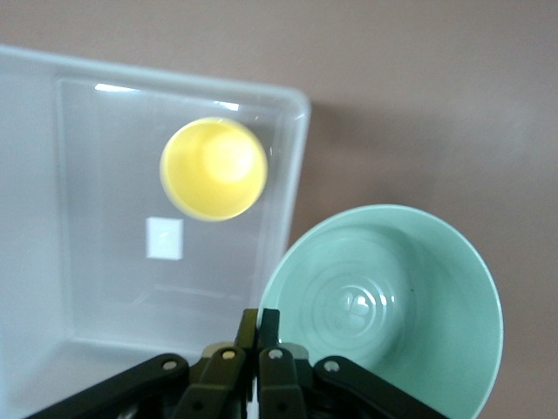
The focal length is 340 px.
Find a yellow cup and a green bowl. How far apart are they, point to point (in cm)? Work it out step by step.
Yellow cup: at (214, 168), depth ≈ 33.4 cm
Green bowl: at (384, 300), depth ≈ 20.5 cm
Difference across the image ≈ 16.1 cm
Depth difference = 33.4 - 20.5 = 12.9 cm
Distance = √(difference across the image² + depth difference²) = √(16.1² + 12.9²) = 20.6 cm
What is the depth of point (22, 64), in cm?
25.5
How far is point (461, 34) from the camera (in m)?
0.307
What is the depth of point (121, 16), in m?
0.295
